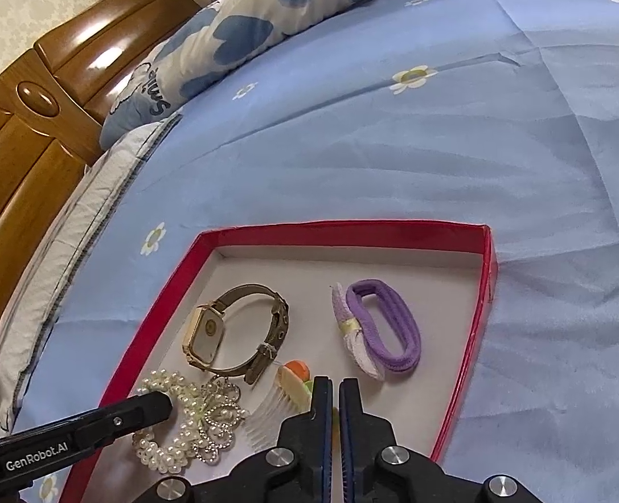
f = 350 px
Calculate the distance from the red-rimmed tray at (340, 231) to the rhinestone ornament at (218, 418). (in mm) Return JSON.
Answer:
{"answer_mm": 116}
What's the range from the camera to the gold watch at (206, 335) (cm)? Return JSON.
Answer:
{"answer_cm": 19.8}
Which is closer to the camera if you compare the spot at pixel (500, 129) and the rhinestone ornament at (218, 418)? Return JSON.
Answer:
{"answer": "rhinestone ornament at (218, 418)"}
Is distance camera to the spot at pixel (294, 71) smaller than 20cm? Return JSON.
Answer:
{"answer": false}
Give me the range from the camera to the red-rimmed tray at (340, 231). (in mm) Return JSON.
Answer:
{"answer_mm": 182}
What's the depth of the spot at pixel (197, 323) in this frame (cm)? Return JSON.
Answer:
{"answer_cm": 19.5}
